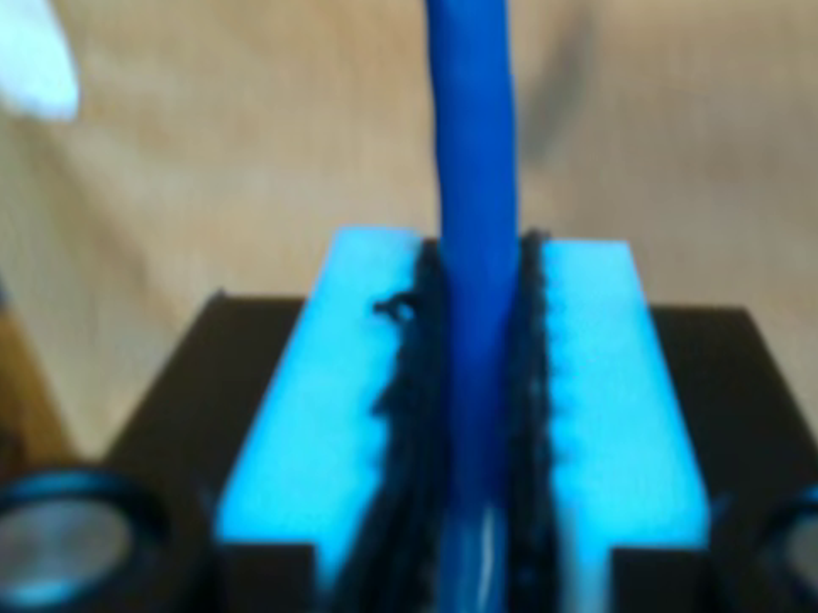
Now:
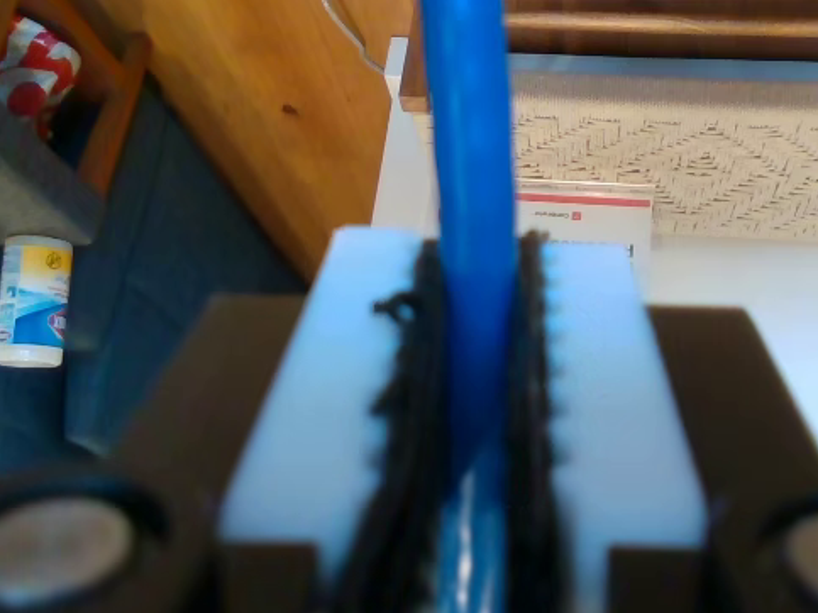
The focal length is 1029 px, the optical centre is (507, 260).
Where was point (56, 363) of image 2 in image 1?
out of view
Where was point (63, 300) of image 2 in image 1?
out of view
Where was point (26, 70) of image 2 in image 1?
out of view
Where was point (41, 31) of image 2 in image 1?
out of view
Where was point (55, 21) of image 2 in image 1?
out of view
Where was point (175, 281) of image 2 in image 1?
out of view
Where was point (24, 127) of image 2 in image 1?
out of view
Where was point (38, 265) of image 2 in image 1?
out of view
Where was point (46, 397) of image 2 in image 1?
out of view
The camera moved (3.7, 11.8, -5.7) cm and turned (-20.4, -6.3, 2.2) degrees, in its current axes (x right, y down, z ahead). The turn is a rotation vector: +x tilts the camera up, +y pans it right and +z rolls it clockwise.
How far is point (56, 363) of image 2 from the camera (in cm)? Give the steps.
In image 1: out of view, so can't triangulate
Depth ≈ 202.2 cm
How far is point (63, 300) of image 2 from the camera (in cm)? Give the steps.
In image 1: out of view, so can't triangulate
Depth ≈ 204.9 cm
